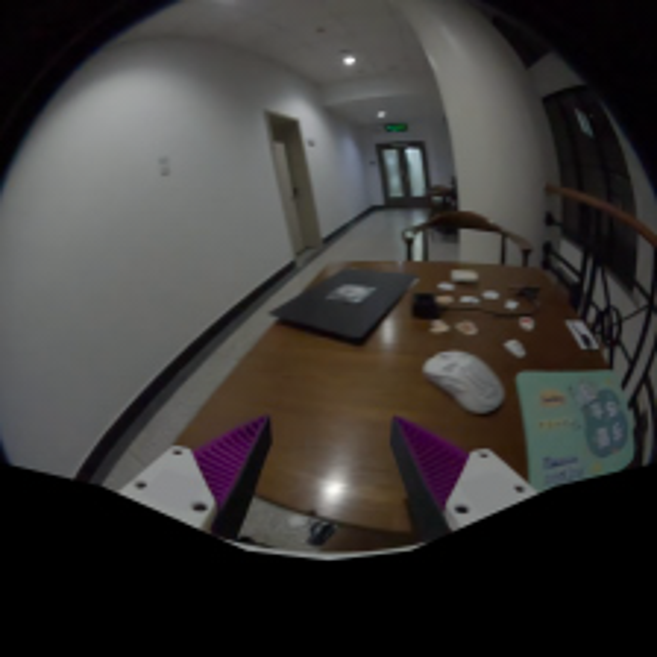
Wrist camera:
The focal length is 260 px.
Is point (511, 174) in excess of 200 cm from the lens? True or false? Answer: false
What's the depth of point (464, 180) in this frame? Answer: 105.4 cm
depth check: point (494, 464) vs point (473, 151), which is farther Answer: point (473, 151)
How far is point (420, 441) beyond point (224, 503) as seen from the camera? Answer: 4.6 cm
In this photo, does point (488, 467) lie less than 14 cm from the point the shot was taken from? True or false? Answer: true
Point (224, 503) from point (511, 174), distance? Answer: 147.9 cm
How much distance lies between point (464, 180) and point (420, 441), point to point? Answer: 143.2 cm
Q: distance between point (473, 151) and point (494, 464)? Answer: 143.5 cm
